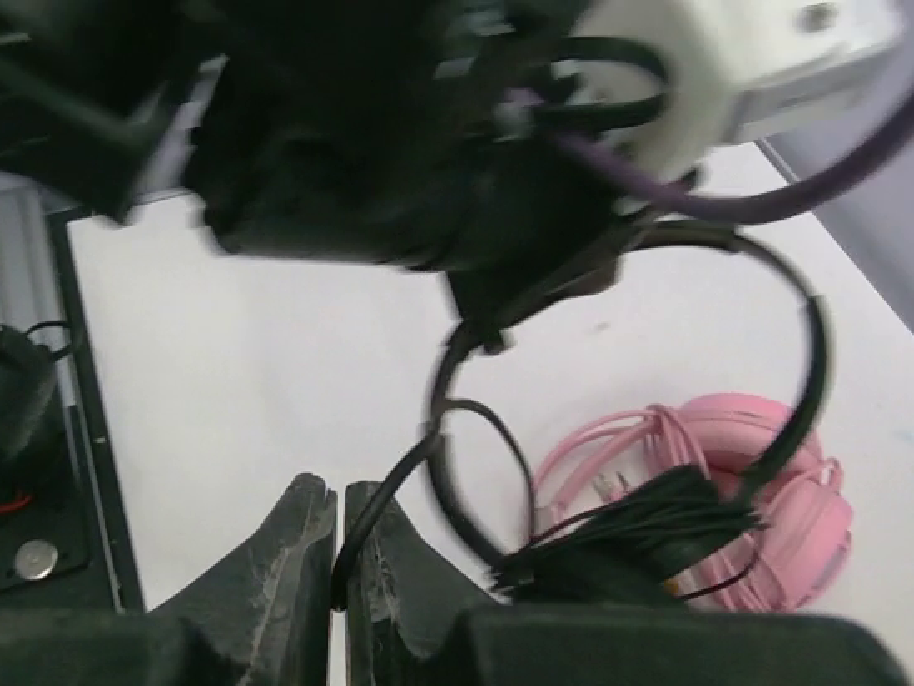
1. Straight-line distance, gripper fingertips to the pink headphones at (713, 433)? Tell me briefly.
The separation between the fingertips and the pink headphones at (713, 433) measures 42.8 centimetres.
